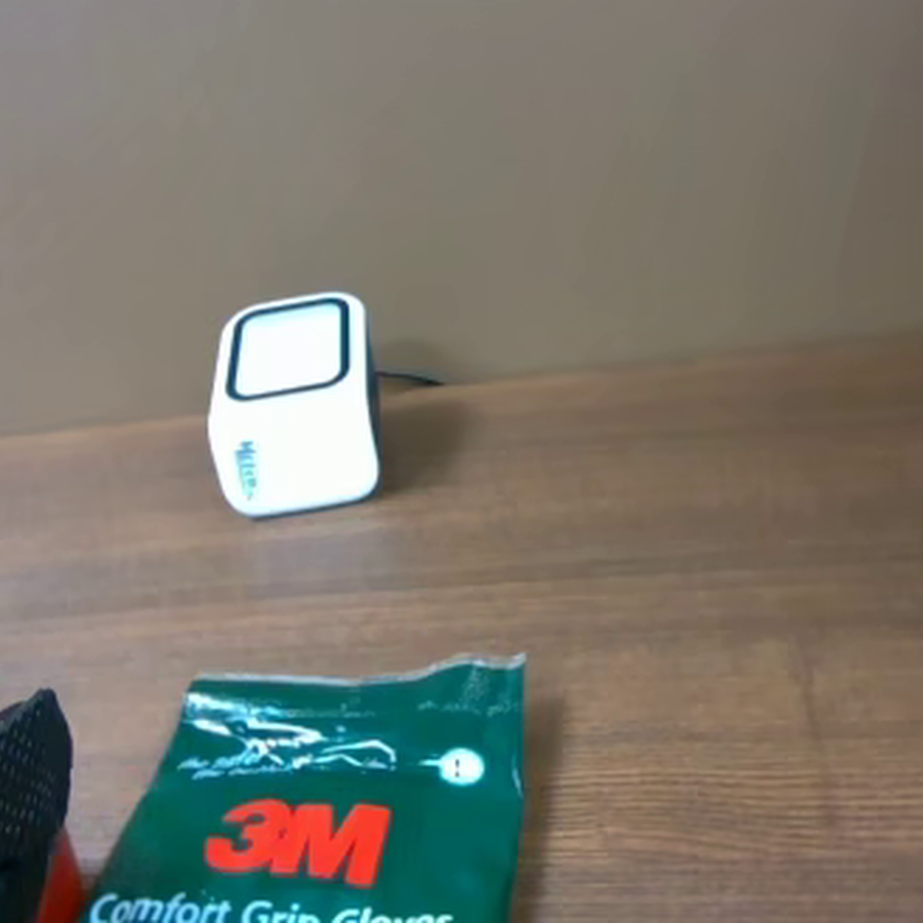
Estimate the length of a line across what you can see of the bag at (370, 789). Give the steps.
Physical size: about 13.2 cm
Edge pixels: (150, 789), (522, 789)
Size in pixels = 522 - 150 = 372 px
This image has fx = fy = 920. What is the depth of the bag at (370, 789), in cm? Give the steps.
Distance = focal length * physical size / size in pixels = 920 * 13.2 / 372 = 32.6 cm
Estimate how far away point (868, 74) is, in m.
0.527
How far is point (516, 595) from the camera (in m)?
0.415
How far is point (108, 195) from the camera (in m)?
0.591
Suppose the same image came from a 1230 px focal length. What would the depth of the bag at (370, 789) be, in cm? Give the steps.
Distance = focal length * physical size / size in pixels = 1230 * 13.2 / 372 = 43.6 cm
